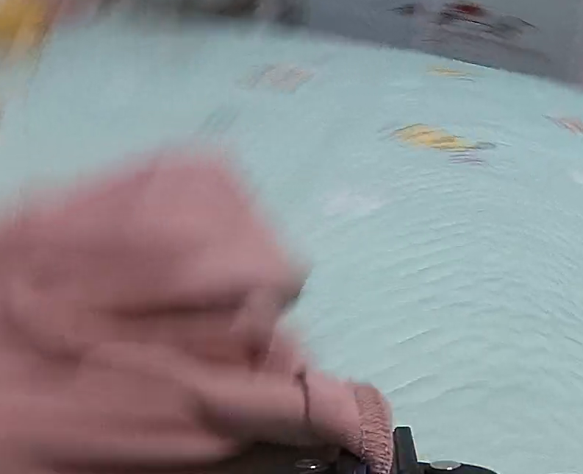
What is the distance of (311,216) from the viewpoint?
1.443ft

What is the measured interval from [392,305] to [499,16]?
2.104 meters

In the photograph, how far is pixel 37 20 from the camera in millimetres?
1186

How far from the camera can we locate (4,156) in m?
0.521

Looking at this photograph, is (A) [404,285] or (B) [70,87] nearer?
(A) [404,285]

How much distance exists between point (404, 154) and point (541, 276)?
0.868 ft

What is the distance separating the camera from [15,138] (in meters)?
0.570

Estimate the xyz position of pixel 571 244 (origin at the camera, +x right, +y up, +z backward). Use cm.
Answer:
(24.8, -0.2, -44.6)

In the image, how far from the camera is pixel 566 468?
8.60 inches

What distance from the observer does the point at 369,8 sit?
2181mm

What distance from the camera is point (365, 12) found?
2.192m

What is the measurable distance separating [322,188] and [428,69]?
0.773 m

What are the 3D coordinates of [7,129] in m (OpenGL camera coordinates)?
(-0.348, 0.138, -0.597)

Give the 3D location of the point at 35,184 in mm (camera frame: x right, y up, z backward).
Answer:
(-233, 53, -459)

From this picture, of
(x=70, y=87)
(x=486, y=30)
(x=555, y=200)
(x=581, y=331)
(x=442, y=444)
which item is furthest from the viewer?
(x=486, y=30)

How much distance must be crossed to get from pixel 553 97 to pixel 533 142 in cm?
46.5

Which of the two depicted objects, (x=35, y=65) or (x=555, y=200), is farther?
(x=35, y=65)

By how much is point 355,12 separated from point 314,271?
2.101 m

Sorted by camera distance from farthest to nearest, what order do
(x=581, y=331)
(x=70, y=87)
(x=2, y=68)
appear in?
(x=2, y=68) > (x=70, y=87) > (x=581, y=331)

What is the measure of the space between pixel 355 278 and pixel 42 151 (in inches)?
14.73

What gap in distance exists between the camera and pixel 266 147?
1.906 feet

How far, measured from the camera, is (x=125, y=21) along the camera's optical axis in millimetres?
1542

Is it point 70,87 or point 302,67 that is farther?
point 302,67
